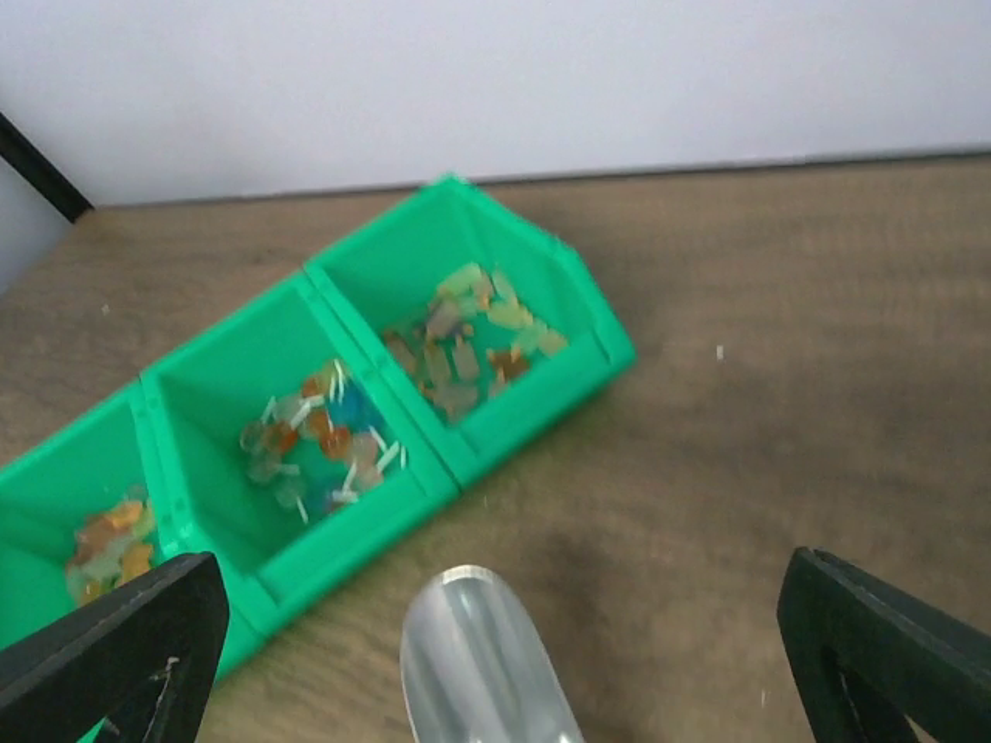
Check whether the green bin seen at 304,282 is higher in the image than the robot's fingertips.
Yes.
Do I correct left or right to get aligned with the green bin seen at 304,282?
Left.
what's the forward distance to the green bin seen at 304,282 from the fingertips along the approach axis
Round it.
30 cm.
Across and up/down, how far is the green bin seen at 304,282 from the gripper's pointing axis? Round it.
Left 13 cm / down 4 cm.
